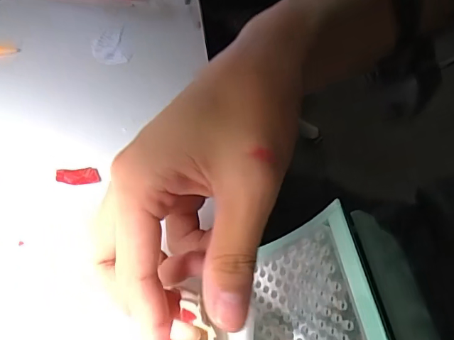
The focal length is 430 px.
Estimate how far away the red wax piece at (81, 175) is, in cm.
29.5
